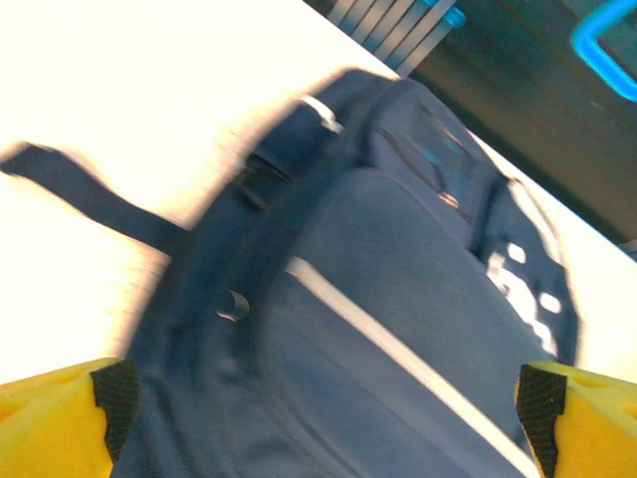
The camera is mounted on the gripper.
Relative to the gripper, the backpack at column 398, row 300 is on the right.
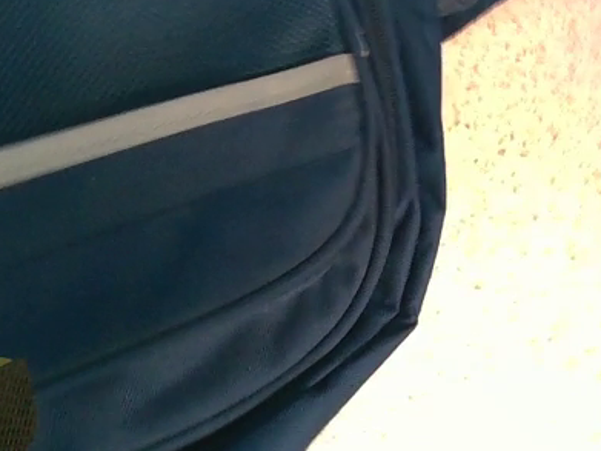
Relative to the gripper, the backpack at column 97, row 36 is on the left.
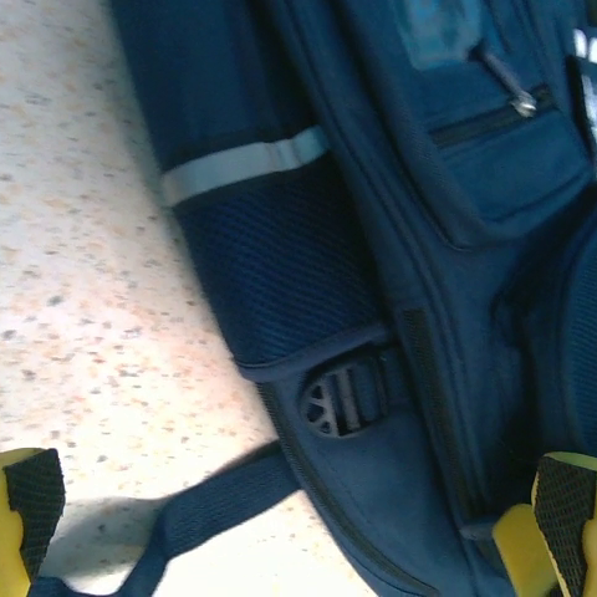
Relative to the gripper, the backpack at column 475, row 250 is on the right.
